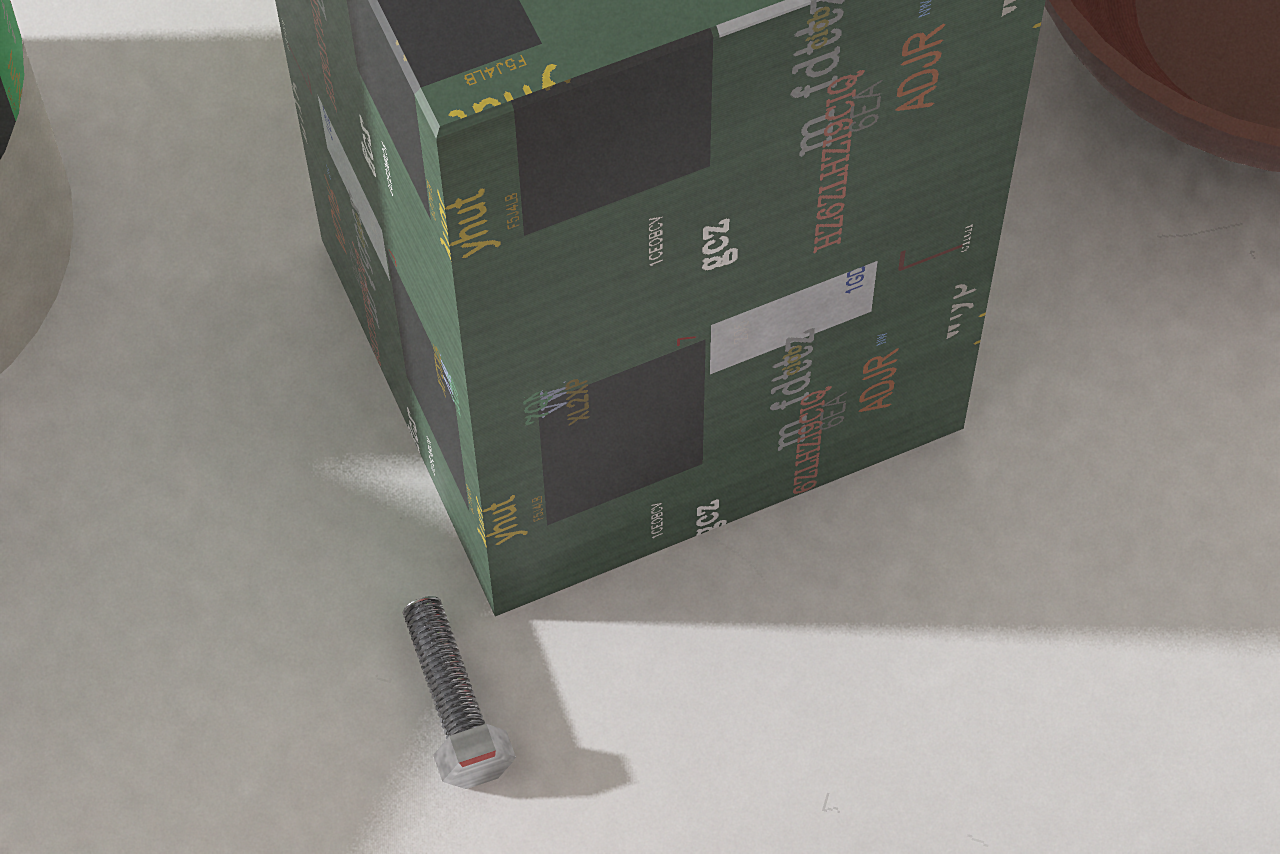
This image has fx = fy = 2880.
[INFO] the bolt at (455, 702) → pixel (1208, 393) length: 124 mm.
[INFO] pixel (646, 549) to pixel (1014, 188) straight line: 87 mm.
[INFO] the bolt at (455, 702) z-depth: 403 mm.
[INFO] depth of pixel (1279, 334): 438 mm.
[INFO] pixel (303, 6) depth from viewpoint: 369 mm.
